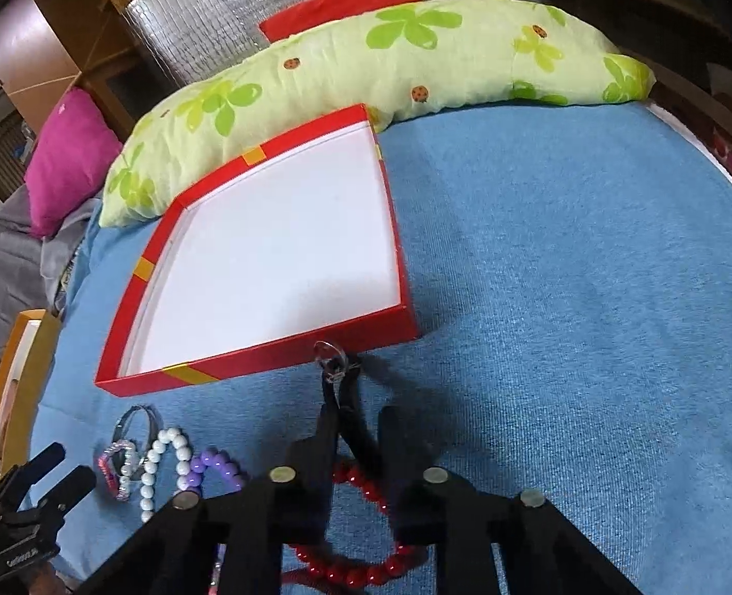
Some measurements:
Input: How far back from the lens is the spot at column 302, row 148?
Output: Roughly 12.3 inches from the viewpoint.
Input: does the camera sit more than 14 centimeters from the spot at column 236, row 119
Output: Yes
